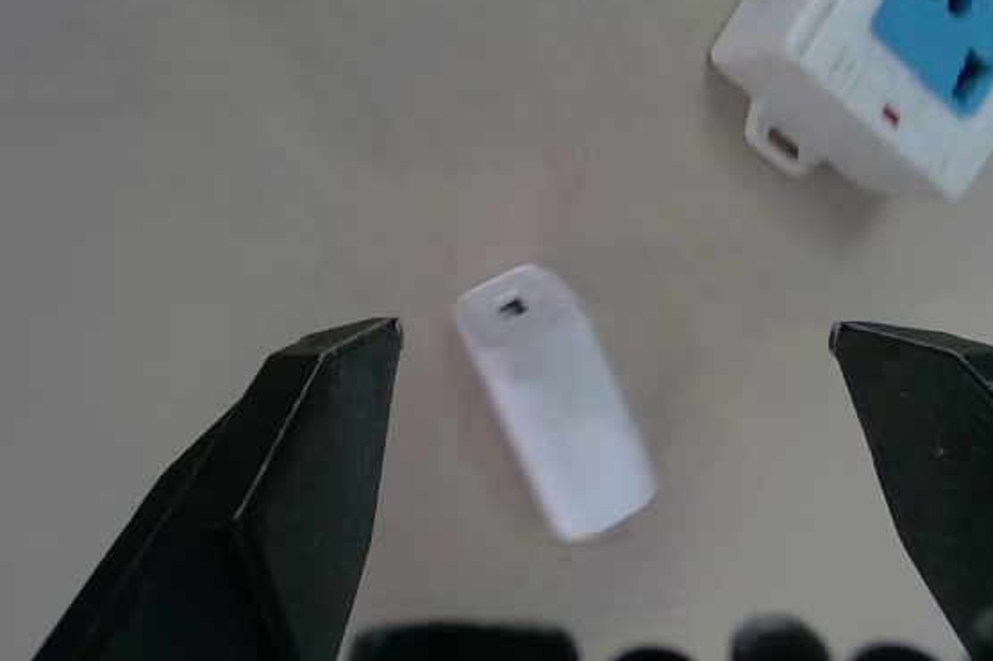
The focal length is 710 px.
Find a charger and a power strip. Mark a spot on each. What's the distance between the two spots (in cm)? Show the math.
Charger: at (556, 402), depth: about 16.0 cm
Power strip: at (929, 15), depth: about 15.0 cm
Offset in the image plane: about 11.7 cm
Depth offset = 16.0 - 15.0 = 1.0 cm
Straight-line distance = sqrt(offset in the image plane^2 + depth offset^2) = sqrt(11.7^2 + 1.0^2) = 11.7 cm
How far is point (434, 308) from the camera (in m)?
0.17
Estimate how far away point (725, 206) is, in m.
0.19
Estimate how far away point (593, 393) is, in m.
0.16
